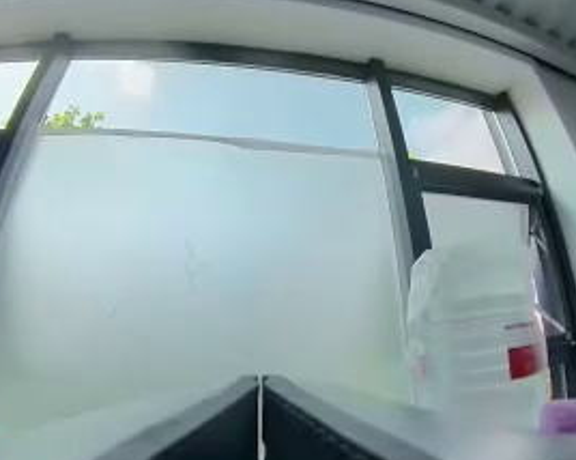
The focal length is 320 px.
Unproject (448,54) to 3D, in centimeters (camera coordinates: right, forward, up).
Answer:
(87.0, 151.8, 91.9)

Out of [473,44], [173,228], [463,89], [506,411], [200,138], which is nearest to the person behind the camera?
[506,411]

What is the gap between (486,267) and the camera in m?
0.55

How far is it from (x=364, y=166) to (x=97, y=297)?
1.19 m

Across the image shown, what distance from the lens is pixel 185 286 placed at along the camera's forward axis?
1.07 m

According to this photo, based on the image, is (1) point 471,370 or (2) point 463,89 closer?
(1) point 471,370

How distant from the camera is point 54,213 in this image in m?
1.06

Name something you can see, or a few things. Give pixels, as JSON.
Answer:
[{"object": "large water bottle", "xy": [480, 321]}]

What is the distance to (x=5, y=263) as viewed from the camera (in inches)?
37.44

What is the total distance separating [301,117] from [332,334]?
94.6cm

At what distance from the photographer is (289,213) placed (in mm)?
1242

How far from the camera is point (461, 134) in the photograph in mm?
1661

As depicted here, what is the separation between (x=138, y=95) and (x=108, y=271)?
2.726 ft

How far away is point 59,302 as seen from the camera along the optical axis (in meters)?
0.95

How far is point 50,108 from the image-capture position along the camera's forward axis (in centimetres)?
121.6

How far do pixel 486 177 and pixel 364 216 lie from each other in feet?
2.30

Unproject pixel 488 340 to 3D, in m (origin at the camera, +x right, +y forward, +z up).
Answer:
(0.350, 0.510, -0.193)
